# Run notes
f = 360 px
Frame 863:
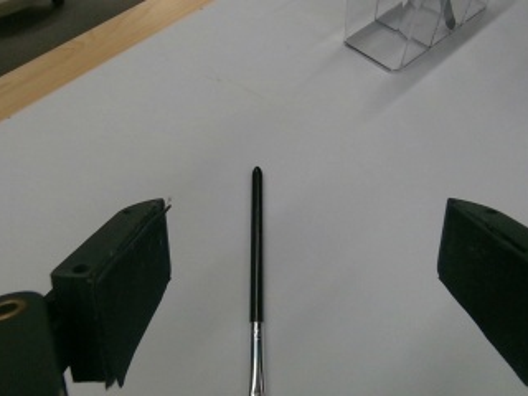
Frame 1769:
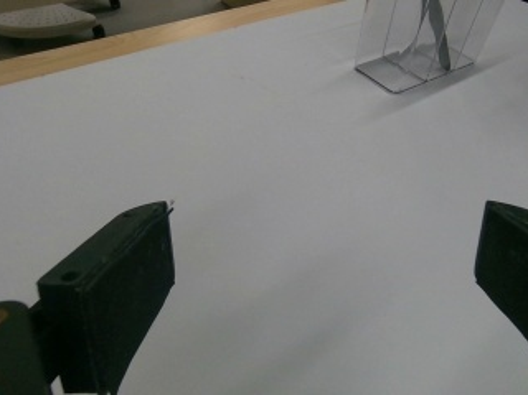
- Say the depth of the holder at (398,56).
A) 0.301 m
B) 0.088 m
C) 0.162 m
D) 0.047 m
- A
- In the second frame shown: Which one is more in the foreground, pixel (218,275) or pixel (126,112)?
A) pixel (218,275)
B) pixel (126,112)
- A
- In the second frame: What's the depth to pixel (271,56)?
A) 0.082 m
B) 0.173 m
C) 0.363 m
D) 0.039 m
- C
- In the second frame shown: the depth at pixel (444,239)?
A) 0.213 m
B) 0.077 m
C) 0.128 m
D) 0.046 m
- A
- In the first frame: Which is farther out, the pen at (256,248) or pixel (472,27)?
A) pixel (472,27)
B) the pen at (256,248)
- A
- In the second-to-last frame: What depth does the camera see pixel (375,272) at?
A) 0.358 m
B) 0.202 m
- B
